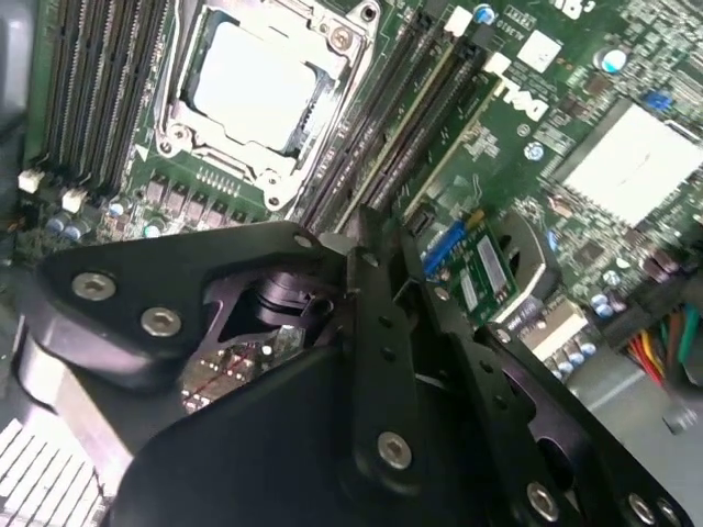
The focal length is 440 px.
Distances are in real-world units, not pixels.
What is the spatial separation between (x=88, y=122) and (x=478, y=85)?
0.571ft

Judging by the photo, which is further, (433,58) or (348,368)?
(433,58)

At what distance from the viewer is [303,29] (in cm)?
16.9

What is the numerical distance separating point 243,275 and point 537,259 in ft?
0.363

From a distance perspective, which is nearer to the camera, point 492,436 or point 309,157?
point 492,436

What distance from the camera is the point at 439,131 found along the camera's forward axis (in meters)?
0.186

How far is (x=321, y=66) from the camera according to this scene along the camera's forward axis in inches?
6.92

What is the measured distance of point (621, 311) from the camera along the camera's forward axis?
0.234m

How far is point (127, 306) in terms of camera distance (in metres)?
0.069

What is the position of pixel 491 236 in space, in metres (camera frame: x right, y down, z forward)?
(0.060, -0.010, 0.185)

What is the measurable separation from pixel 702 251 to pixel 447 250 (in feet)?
0.407

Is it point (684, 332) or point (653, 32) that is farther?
point (684, 332)

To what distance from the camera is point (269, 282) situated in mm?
106

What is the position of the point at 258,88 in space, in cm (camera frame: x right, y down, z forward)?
(-3.8, -7.2, 18.1)

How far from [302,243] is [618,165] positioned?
15.2 cm

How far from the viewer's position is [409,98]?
0.605 ft

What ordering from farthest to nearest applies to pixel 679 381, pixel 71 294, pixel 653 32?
1. pixel 679 381
2. pixel 653 32
3. pixel 71 294

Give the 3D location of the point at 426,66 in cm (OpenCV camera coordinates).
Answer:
(3.1, -8.0, 17.7)

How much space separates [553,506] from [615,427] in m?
0.206

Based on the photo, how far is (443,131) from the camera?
0.595ft

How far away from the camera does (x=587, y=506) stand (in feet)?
0.269

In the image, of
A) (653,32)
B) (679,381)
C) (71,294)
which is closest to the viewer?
(71,294)

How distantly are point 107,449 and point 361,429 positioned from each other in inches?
1.49
